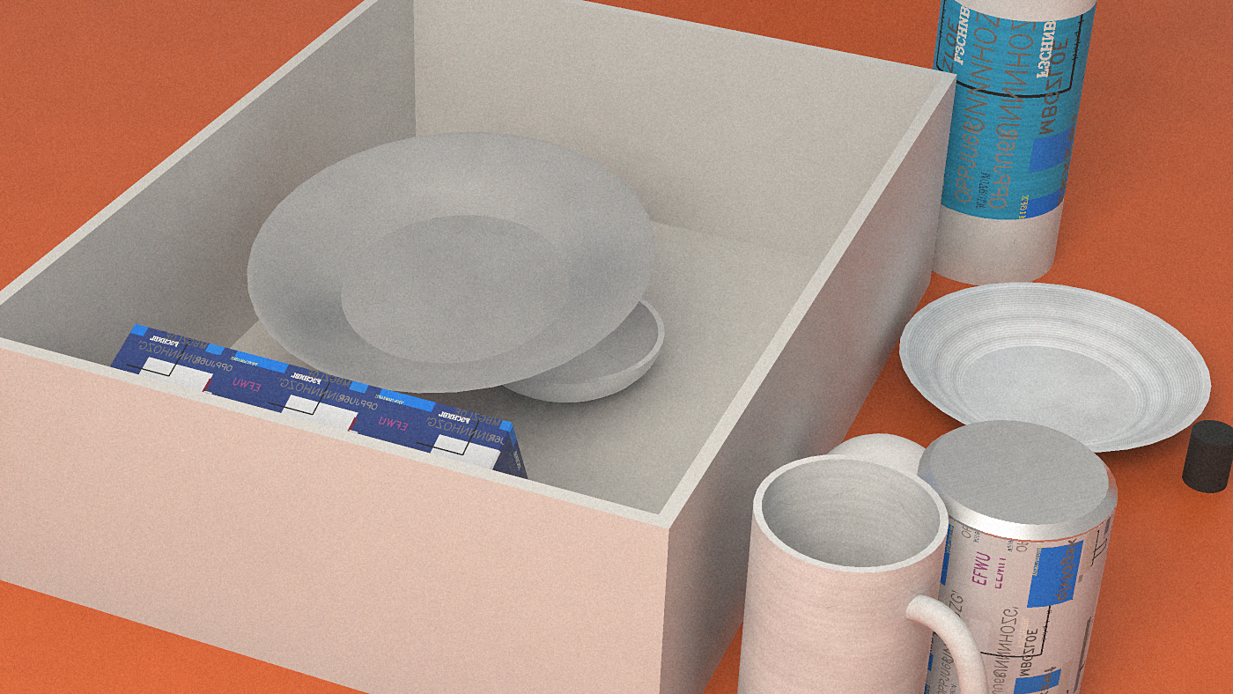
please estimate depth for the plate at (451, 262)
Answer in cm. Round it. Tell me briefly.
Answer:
101 cm.
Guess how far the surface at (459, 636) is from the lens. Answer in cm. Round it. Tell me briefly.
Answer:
83 cm, roughly.
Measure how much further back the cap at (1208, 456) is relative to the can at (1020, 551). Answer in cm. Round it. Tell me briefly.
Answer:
Around 19 cm, I think.
